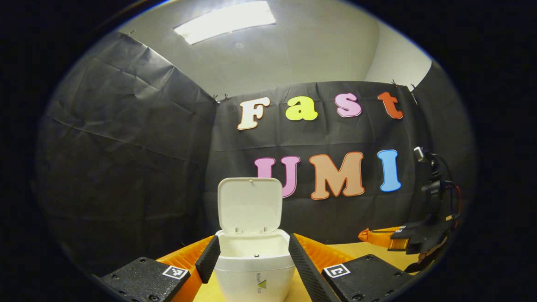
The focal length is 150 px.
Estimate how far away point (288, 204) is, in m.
0.894
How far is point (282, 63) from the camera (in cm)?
151.8
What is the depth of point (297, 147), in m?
0.913
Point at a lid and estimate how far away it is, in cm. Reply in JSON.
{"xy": [249, 195], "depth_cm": 43.3}
